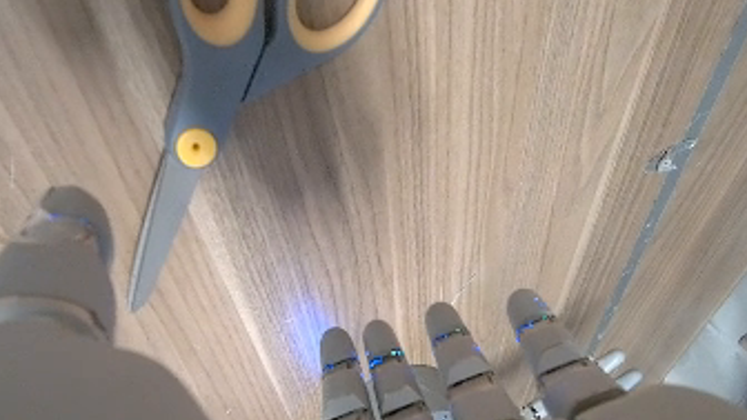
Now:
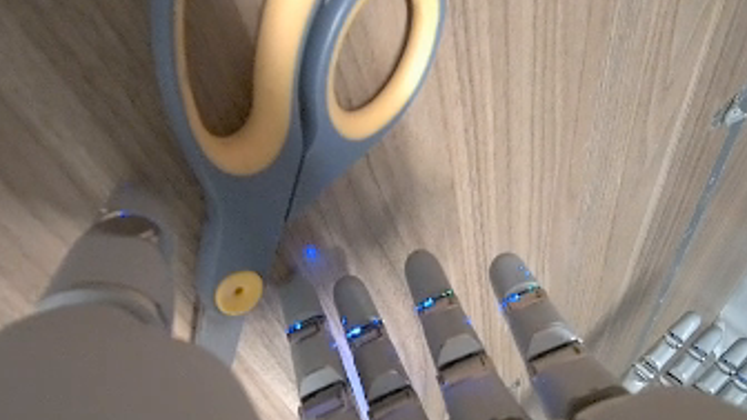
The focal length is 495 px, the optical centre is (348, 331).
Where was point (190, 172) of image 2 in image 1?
[175, 35]
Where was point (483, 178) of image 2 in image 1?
[424, 138]
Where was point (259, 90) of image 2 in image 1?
out of view
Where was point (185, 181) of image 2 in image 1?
[170, 41]
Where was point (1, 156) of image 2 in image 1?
out of view
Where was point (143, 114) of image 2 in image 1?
out of view
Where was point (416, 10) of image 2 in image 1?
out of view
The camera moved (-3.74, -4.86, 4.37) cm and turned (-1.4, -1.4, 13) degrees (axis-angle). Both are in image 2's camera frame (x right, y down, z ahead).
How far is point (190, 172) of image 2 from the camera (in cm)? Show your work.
Match in image 1: (175, 35)
Lens distortion: small, but non-square pixels can throw off triangulation
Depth ~ 14.4 cm
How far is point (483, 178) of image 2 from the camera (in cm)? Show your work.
Match in image 1: (424, 138)
Lens distortion: small, but non-square pixels can throw off triangulation
Depth ~ 22.9 cm
